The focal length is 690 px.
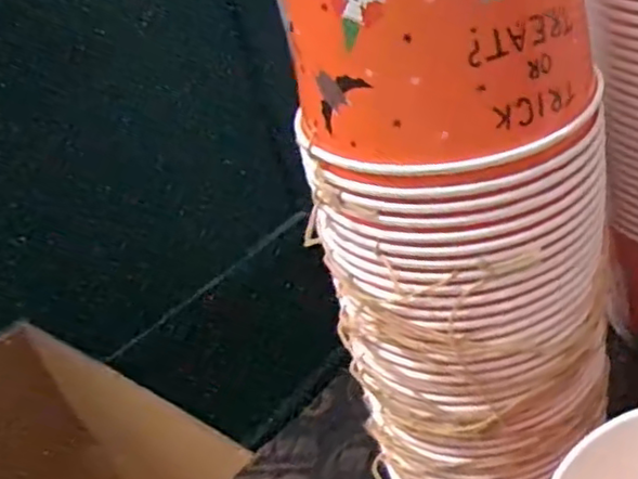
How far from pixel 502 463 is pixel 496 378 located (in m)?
0.07

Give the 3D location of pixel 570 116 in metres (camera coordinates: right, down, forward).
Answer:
(0.118, -0.058, 0.311)

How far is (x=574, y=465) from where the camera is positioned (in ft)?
1.09

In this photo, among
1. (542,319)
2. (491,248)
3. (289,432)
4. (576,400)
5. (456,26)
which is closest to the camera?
(456,26)

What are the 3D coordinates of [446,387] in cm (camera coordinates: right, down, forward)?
(7.1, 8.1, 38.3)

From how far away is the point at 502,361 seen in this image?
1.203 ft

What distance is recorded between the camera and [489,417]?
38.7 centimetres

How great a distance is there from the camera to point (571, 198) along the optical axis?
1.091 feet

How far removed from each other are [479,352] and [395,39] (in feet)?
0.55

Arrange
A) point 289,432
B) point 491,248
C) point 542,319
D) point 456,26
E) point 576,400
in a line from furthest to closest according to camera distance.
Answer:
1. point 289,432
2. point 576,400
3. point 542,319
4. point 491,248
5. point 456,26

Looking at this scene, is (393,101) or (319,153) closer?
(393,101)

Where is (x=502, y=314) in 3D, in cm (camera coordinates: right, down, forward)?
(9.4, 4.0, 35.2)

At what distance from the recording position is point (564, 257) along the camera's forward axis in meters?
0.35

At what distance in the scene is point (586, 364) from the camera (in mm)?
399

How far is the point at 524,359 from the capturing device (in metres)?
0.37

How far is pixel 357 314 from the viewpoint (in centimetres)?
39.6

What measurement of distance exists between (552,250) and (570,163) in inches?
1.83

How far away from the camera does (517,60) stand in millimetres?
286

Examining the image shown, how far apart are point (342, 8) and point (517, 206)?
0.393 feet

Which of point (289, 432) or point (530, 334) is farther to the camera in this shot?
point (289, 432)

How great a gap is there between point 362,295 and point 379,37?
0.15m

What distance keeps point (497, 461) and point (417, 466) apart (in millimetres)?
55

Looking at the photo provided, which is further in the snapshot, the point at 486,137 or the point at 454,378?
the point at 454,378
